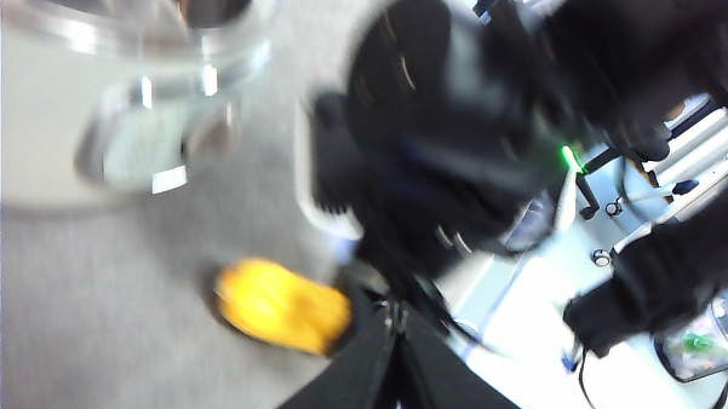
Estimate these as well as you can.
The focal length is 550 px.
Input: If the gripper moves 0.37 metres in the direction it points, is it still short of the corn, or not? Return a boolean.
Output: False
Input: Checking alignment with the corn: does the arm go left or right? Answer in a sentence.
Output: It's left for the corn.
